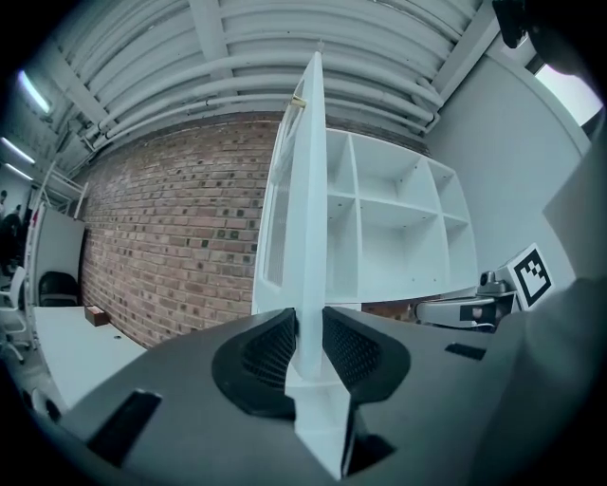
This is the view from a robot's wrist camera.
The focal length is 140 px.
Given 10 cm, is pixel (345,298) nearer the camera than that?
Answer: no
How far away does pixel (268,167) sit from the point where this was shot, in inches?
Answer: 30.7 in
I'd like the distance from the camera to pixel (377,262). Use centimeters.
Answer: 64.7 cm
